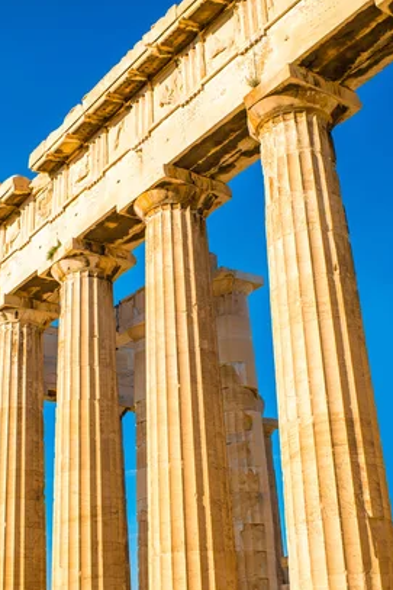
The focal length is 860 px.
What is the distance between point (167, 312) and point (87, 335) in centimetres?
364

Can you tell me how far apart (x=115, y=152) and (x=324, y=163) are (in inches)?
250

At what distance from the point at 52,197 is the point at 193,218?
5425 mm

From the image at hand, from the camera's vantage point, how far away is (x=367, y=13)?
46.2 feet

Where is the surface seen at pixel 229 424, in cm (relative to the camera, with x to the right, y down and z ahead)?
(99, 385, 2559)

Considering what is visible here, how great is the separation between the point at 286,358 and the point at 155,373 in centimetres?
375

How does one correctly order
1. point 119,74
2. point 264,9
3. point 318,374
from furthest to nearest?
point 119,74 > point 264,9 > point 318,374

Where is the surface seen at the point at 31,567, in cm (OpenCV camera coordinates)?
(-421, 694, 2158)

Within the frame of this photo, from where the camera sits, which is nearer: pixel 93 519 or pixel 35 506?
pixel 93 519

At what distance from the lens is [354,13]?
14.1 meters

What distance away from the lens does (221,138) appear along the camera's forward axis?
56.3 ft

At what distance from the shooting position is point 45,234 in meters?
22.1

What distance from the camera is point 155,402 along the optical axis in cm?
1655

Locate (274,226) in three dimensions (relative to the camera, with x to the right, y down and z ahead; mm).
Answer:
(1333, -1161, 14749)

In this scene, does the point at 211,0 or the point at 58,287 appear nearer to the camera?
the point at 211,0

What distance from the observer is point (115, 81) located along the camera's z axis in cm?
1911

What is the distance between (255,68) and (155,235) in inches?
159

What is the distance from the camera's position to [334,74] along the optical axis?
1553cm

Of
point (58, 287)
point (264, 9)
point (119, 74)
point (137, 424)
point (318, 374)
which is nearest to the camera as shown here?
point (318, 374)

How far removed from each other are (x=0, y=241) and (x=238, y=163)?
930 cm

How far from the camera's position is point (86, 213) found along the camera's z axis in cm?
2036

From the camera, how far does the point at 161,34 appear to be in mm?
17806

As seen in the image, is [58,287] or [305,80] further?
[58,287]
